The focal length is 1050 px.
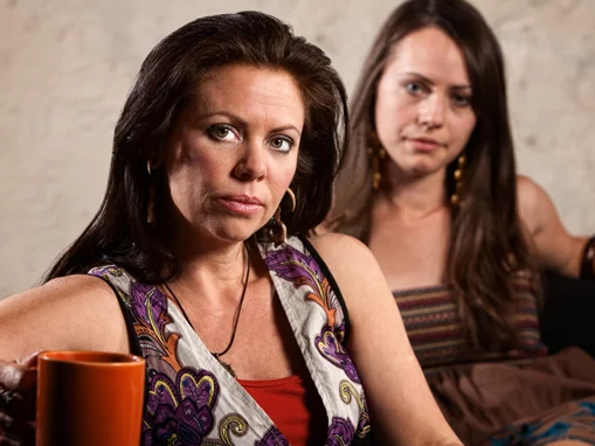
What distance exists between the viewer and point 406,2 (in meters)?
2.89

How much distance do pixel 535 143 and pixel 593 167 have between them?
9.2 inches

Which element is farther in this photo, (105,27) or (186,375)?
(105,27)

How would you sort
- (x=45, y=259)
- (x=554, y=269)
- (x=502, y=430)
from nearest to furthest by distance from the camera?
(x=502, y=430) < (x=554, y=269) < (x=45, y=259)

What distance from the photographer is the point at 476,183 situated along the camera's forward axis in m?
2.82

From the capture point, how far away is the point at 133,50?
379cm

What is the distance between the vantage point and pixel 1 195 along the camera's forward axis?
3.72 metres

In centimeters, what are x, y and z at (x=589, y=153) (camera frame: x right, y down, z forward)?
(109, -26, 392)

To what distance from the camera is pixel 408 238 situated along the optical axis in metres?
2.75

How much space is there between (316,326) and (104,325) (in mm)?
363

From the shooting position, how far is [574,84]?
3908 millimetres

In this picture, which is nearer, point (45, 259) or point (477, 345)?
point (477, 345)

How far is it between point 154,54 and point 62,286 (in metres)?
0.39

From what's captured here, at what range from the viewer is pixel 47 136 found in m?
3.73

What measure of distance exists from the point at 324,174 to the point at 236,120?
304mm

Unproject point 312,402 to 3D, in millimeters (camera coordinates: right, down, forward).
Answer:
(24, 284, 1659)

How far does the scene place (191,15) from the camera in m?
3.83

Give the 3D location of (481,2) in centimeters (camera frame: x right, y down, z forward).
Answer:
(68, -82, 391)

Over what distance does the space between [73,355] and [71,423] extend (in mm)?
71

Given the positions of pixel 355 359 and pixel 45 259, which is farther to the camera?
pixel 45 259

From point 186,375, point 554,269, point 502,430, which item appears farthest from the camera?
point 554,269

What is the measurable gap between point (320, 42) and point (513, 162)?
1.22 meters

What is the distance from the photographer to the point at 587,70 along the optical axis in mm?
3910
